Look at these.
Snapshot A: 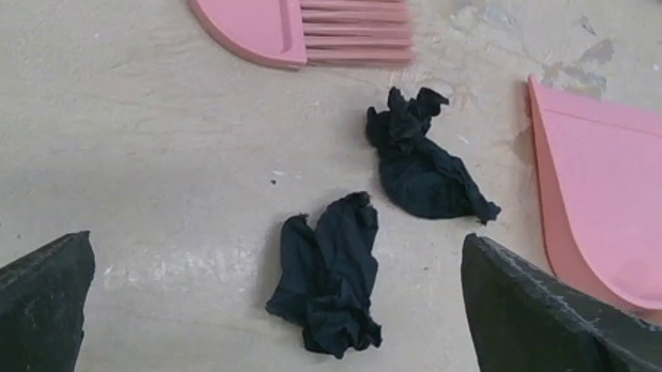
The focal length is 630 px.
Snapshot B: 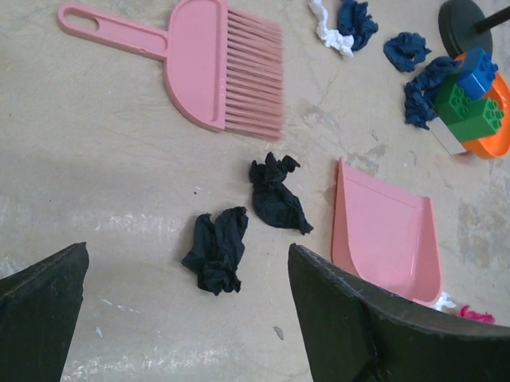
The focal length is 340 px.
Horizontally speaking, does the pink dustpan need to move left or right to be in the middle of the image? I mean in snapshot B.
Left.

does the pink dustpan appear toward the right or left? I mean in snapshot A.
Right.

